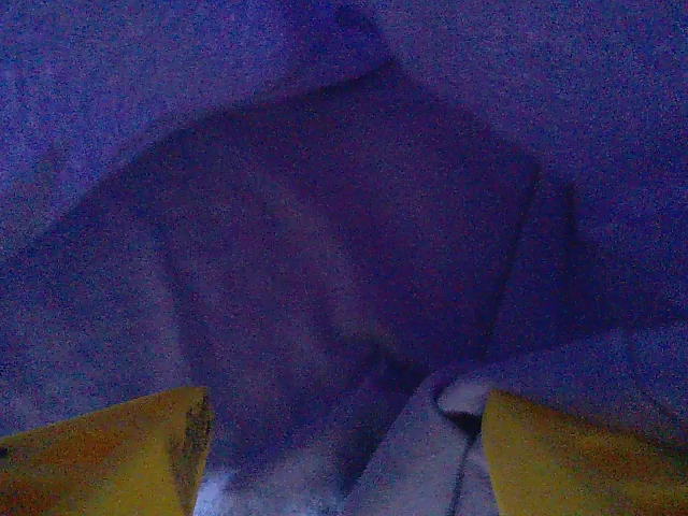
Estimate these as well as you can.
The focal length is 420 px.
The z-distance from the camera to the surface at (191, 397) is 85 millimetres.
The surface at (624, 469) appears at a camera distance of 62 millimetres.
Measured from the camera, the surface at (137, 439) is 69 millimetres away.
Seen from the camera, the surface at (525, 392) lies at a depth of 83 millimetres.
